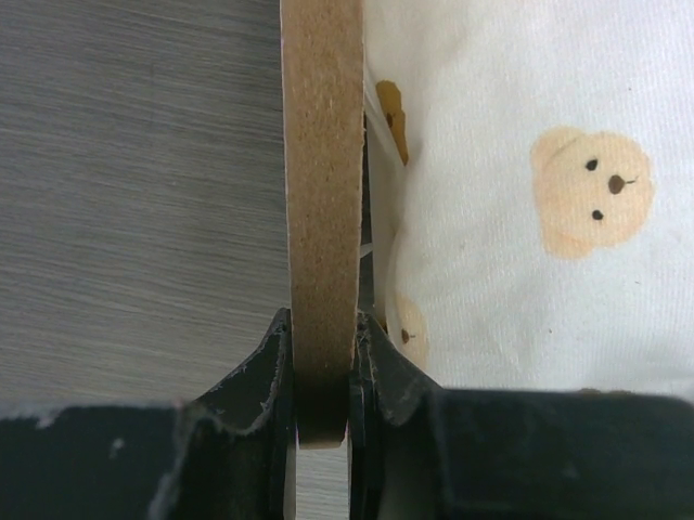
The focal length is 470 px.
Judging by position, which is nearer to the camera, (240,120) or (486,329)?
(486,329)

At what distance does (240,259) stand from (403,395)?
252mm

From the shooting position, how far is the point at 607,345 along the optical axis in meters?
0.146

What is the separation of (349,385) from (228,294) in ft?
0.763

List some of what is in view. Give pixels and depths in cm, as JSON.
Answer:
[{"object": "wooden board", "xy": [323, 195], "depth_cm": 8.4}]

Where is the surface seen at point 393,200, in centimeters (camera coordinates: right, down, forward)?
(1.7, -2.1, 17.1)

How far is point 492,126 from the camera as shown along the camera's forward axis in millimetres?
148

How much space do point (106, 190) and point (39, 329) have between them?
101 mm

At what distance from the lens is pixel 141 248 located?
1.017ft

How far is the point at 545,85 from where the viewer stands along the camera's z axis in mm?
142

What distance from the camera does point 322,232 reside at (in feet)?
0.285

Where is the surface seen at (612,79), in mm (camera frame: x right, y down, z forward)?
(77, -53, 136)

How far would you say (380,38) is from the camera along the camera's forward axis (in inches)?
6.74

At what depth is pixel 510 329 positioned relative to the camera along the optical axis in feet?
0.491

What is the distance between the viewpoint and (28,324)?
0.300 meters

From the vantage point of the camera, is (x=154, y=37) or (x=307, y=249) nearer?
(x=307, y=249)

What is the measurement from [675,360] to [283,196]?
0.236 meters

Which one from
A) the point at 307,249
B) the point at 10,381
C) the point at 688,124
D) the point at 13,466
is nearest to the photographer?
the point at 13,466
